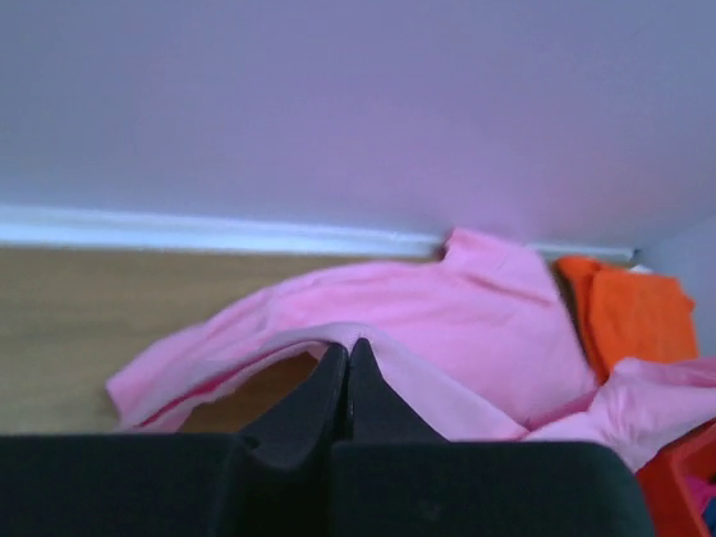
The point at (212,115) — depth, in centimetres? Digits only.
38.0

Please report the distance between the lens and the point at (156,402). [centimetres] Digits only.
40.0

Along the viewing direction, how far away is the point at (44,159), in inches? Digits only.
15.2

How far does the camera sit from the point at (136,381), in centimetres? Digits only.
41.4

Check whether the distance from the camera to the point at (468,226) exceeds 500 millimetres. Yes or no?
yes

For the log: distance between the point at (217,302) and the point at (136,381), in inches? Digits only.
4.0

